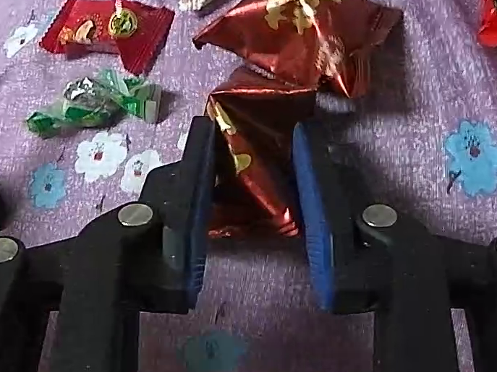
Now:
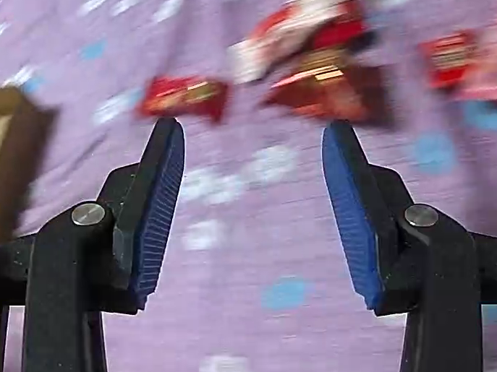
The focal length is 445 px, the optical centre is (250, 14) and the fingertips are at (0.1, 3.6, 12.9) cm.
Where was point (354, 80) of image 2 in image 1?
[349, 20]
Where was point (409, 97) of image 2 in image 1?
[439, 59]
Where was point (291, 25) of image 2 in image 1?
out of view
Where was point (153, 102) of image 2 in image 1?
[67, 32]
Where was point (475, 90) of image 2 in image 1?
out of view
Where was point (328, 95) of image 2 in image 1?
[306, 45]
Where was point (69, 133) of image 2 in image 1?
out of view
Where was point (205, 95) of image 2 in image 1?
[131, 26]
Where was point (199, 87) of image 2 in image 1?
[124, 14]
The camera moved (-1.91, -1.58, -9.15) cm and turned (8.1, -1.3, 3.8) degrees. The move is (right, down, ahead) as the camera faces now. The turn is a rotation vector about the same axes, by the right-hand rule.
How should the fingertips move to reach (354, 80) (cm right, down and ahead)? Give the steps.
In image 1: (349, 20)
Lens distortion: too large to triangulate
Estimated depth ≈ 22.9 cm
Right of the camera ≈ 5.5 cm
Down from the camera ≈ 3.5 cm
Offset = (right, down, depth) − fingertips = (5.5, 3.5, 22.9) − (0.1, 3.6, 12.9) = (5.4, -0.1, 10.0) cm
Would the fingertips close on that exact spot? no
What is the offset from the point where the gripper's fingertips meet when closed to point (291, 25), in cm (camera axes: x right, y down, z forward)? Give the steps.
In image 1: out of view, so can't triangulate
Estimated depth ≈ 26.9 cm
Right of the camera = (x − centre x) × depth ÷ focal length = (291 − 250) × 26.9 ÷ 445 = 2.5 cm
Down from the camera = (y − centre y) × depth ÷ focal length = (25 − 14) × 26.9 ÷ 445 = 0.7 cm
Offset = (right, down, depth) − fingertips = (2.5, 0.7, 26.9) − (0.1, 3.6, 12.9) = (2.4, -2.9, 14.0) cm
Would the fingertips close on that exact spot? no
